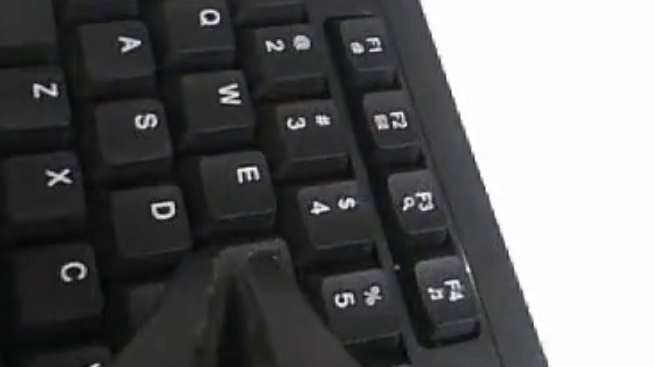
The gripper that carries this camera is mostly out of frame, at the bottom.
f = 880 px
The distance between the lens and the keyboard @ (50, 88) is 175 mm.
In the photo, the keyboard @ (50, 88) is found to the left of the gripper.
